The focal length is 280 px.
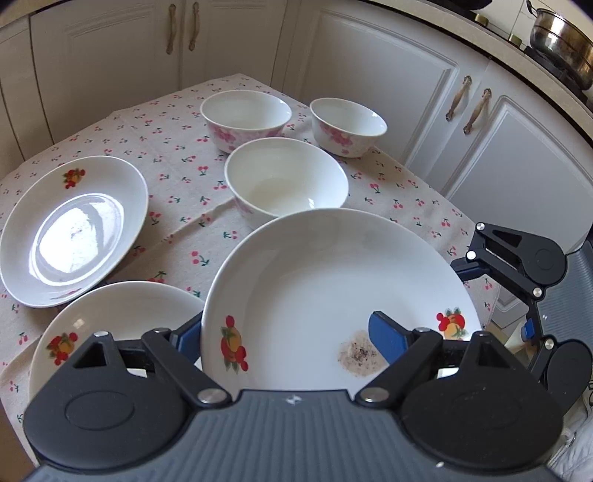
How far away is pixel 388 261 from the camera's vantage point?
0.600 feet

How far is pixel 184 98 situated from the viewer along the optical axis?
1.299 feet

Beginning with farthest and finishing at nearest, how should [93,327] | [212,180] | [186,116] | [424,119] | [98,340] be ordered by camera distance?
[424,119], [186,116], [212,180], [93,327], [98,340]

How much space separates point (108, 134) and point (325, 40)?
696mm

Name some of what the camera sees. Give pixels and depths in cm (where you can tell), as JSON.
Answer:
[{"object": "plain white bowl", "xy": [285, 185], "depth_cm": 29.0}, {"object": "steel pot", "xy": [559, 37]}, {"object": "cherry-print tablecloth", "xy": [178, 155], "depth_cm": 30.9}, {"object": "large white plate", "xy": [326, 281], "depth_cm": 17.3}]

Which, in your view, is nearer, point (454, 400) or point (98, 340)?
point (454, 400)

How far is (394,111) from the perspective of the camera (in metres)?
0.68

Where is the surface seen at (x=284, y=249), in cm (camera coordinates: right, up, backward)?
(-0.5, 0.0, -16.8)

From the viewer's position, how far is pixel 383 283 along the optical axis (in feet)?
0.59

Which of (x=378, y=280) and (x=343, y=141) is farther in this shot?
(x=343, y=141)

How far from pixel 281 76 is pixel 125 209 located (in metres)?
0.85

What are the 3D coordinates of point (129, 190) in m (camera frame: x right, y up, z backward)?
(-0.168, 0.060, -0.243)

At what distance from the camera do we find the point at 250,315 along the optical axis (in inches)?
5.96

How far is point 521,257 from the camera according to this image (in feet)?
0.51

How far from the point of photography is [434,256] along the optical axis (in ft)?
0.58

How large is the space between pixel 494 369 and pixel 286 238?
132mm

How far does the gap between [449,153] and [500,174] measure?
158mm

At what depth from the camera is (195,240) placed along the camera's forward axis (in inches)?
9.64
